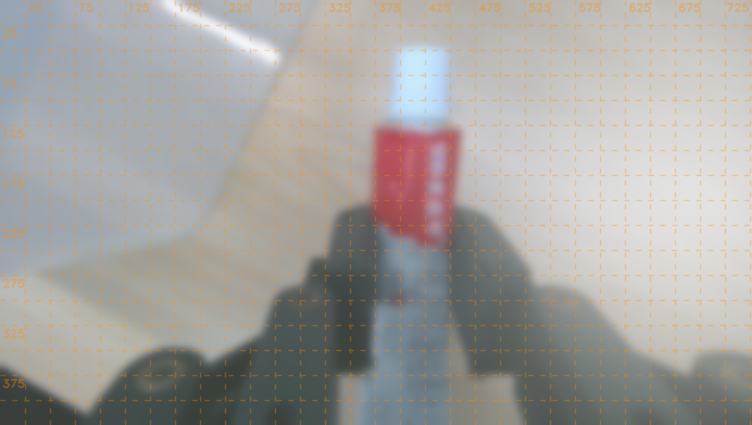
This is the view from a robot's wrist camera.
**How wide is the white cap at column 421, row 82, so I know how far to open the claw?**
0.014 m

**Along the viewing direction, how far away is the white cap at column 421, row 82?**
0.091 m

